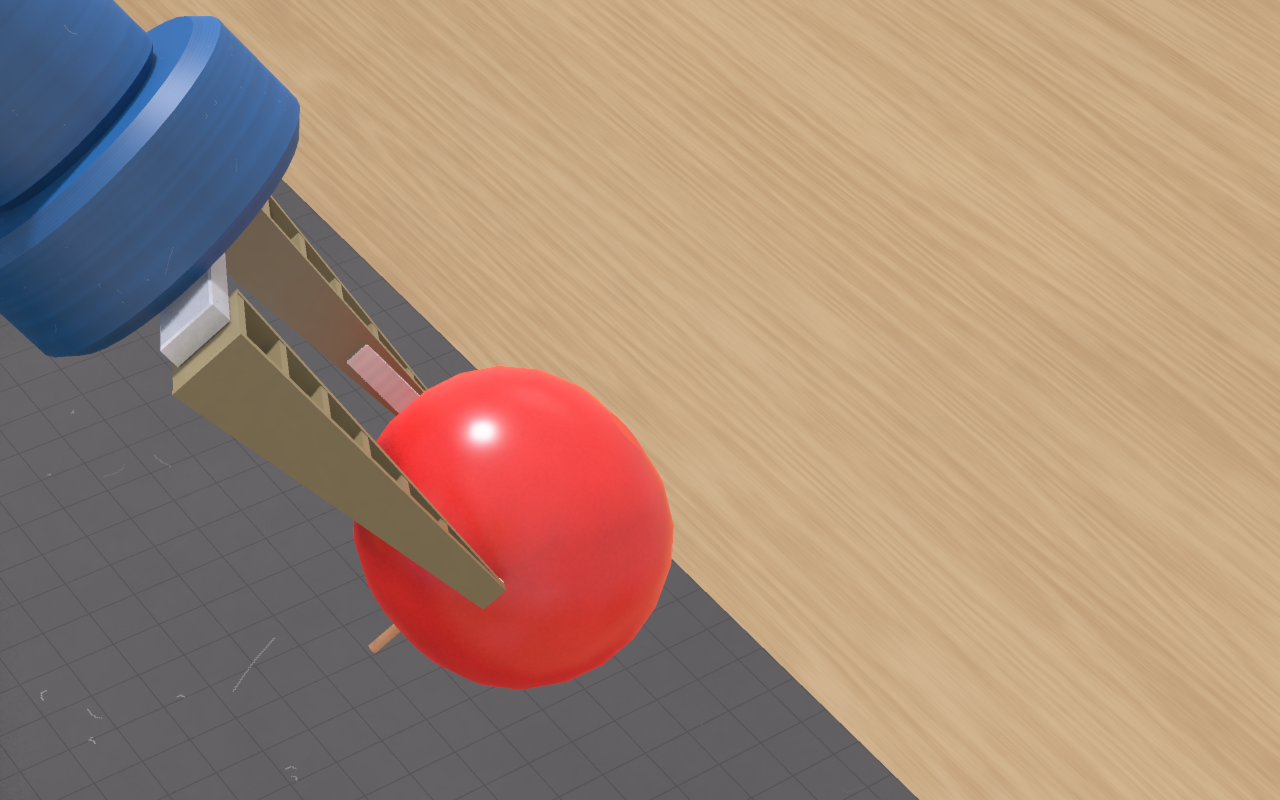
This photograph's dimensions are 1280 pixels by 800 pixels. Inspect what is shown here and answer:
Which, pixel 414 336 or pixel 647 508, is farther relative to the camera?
pixel 414 336

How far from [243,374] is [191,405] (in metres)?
0.012

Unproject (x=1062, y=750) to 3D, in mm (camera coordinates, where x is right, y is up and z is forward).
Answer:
(320, -266, 2136)

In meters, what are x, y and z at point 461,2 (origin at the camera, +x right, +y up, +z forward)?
(-0.183, 0.407, 2.886)

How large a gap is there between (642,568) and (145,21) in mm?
2277

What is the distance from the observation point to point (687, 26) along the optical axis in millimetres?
2876

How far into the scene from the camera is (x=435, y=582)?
24.92 inches

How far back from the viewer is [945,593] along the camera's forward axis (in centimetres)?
226.0

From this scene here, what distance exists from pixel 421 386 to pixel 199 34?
0.127 metres

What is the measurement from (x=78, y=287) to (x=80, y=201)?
20 mm

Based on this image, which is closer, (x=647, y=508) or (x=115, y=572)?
(x=647, y=508)

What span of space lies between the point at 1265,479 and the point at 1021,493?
214mm

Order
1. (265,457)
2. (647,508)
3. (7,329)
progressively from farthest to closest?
(7,329) > (647,508) > (265,457)

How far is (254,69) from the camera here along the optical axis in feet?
1.991

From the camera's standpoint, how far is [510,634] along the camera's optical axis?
2.085 ft

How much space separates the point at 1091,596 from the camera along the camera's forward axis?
89.26 inches

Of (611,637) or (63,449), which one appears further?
(63,449)

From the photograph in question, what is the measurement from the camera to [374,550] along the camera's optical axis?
64.4cm

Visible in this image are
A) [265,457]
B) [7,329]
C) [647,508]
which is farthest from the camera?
[7,329]

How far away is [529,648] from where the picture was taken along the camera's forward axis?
25.15 inches

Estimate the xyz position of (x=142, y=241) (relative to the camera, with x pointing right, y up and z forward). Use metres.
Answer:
(-0.103, 0.033, 0.583)

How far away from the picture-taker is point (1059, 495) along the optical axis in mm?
2358

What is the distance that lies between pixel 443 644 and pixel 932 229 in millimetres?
2028
